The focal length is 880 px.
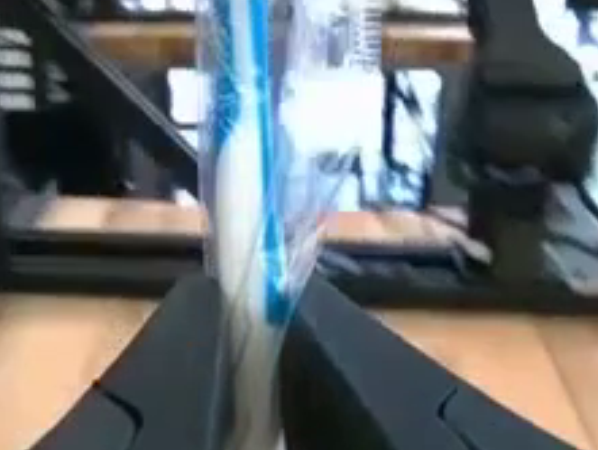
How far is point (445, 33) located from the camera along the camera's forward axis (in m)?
1.50

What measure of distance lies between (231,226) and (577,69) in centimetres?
48.3

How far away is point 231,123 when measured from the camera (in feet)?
0.34

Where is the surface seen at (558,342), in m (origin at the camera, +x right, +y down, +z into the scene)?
(0.154, 0.070, 0.560)

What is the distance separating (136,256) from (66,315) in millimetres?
80

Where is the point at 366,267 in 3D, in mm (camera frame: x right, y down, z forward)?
(43, 27, 609)

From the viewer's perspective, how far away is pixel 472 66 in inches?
21.41

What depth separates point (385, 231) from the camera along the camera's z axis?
26.60 inches

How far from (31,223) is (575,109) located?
401mm

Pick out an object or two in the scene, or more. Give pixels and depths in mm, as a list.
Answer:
- blue-and-white toothbrush (253, 44): 105 mm

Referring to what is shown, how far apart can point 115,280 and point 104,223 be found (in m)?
0.10

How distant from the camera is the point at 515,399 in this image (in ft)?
1.65

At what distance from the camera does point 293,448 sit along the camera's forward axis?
0.10m

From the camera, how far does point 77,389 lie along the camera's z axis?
19.40 inches

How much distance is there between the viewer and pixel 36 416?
466 millimetres
